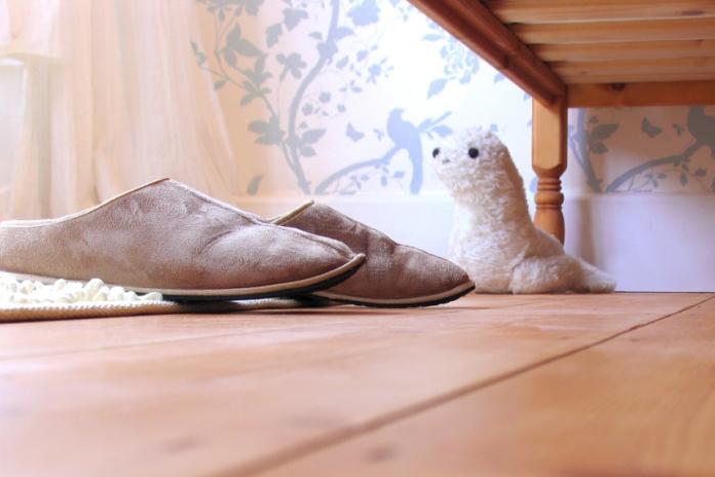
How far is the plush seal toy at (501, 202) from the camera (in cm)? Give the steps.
Opposite edges: (467, 130), (596, 293)
Physical size parallel to the image plane ~ 33.0 cm
Size in pixels = sqrt((596 - 467)**2 + (293 - 130)**2) = 208 px
Focal length ~ 1020 px
Depth = focal length * physical size / size in pixels = 1020 * 33.0 / 208 = 161.8 cm
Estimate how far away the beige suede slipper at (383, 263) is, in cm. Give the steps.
Opposite edges: (274, 219), (454, 300)
Physical size parallel to the image plane ~ 18.5 cm
Size in pixels = sqrt((454 - 274)**2 + (300 - 219)**2) = 197 px
Depth = focal length * physical size / size in pixels = 1020 * 18.5 / 197 = 95.8 cm
